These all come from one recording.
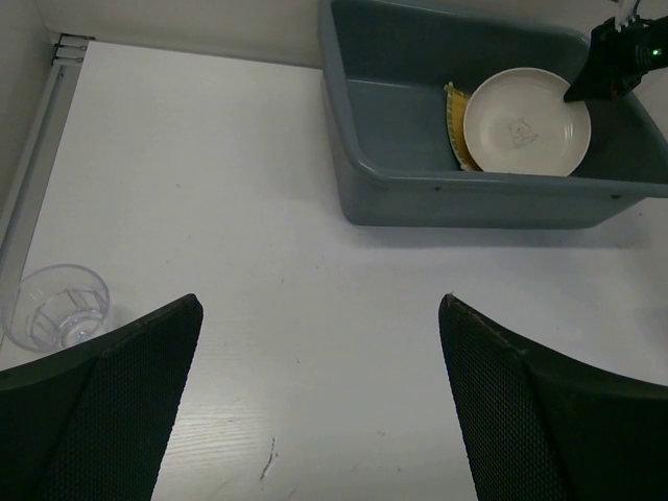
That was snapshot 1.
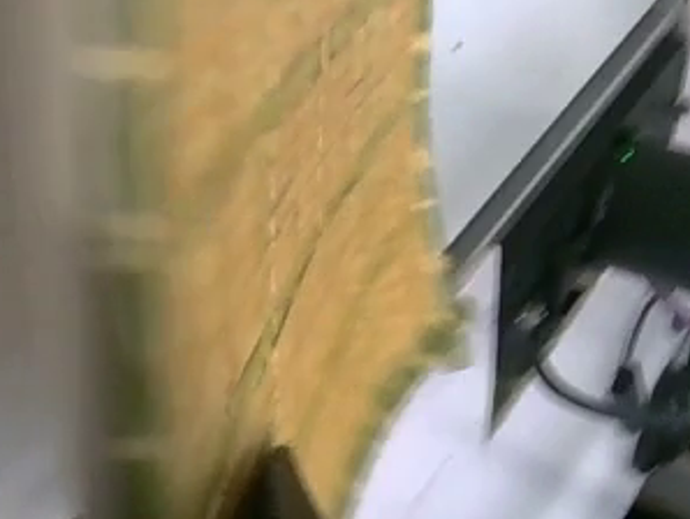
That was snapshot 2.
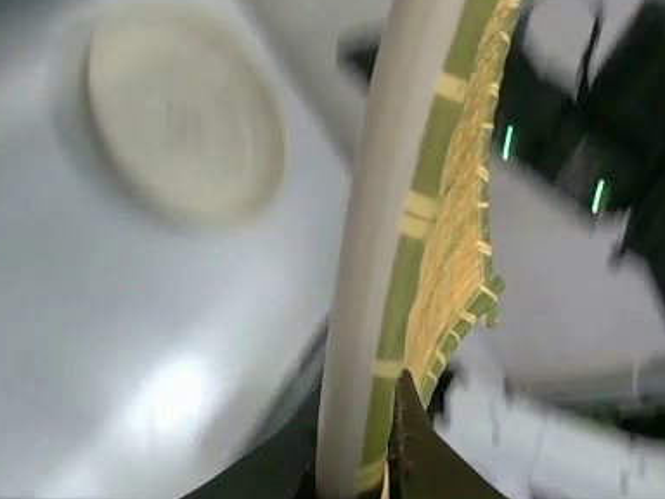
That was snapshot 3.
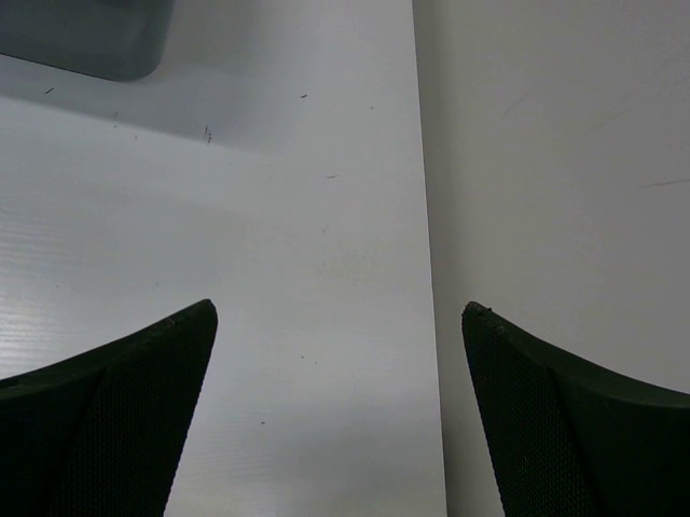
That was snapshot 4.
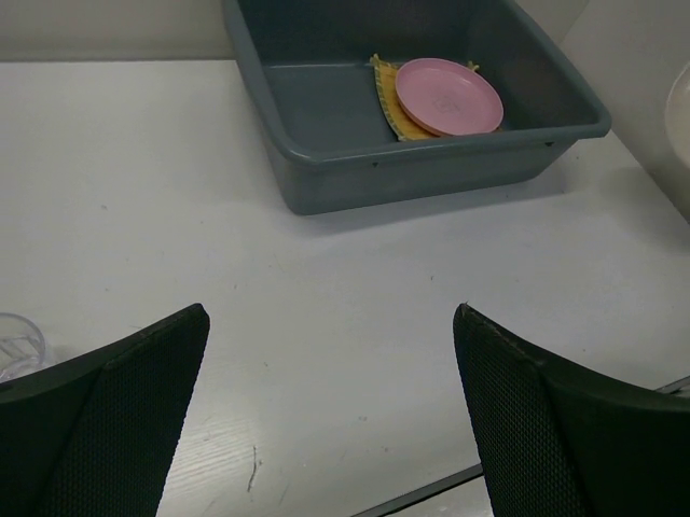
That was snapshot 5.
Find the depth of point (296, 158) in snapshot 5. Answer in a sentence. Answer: That's 44 cm.
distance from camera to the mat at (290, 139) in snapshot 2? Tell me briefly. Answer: 19 cm, roughly.
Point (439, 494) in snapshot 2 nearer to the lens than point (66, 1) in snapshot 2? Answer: No.
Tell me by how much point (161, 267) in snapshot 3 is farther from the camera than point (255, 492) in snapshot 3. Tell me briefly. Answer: 47 cm farther.
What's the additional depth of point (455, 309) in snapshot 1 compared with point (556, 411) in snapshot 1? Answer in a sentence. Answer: I'd say 6 cm.
